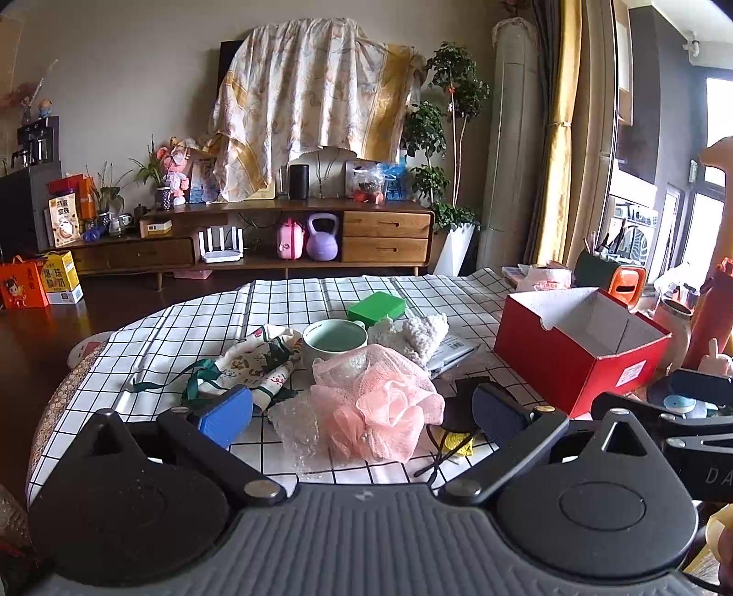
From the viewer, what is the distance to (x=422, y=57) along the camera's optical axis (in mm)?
1624

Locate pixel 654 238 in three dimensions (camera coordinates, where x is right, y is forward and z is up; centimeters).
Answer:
(212.6, 179.4, 47.4)

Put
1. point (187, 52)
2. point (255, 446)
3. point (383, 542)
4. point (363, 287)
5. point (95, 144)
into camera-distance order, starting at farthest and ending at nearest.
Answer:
point (95, 144)
point (187, 52)
point (363, 287)
point (255, 446)
point (383, 542)

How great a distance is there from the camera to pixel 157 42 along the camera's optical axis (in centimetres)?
133.6

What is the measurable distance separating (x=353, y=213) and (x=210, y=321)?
127.8 centimetres

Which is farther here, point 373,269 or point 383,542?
point 373,269

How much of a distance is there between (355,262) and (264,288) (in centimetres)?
115.3

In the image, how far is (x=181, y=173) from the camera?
169.8cm

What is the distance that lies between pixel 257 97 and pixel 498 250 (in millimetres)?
1644

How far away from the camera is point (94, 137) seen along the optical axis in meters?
1.493

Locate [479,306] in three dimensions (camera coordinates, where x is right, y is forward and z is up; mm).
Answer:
(246, 698, -7)

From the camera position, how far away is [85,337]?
1.264 meters

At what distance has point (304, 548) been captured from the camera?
44mm

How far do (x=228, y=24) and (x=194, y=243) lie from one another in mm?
1344

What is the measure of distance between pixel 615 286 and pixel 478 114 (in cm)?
152.9

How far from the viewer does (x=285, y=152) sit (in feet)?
5.591

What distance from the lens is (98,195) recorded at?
5.381 ft

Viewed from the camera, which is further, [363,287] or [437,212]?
[437,212]

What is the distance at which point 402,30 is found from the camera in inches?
61.28

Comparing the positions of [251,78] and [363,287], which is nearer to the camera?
[363,287]

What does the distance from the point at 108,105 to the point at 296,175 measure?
1.385 meters

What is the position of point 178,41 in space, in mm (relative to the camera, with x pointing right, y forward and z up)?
(-1107, 1371, 1569)

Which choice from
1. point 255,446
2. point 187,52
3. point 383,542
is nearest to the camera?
point 383,542
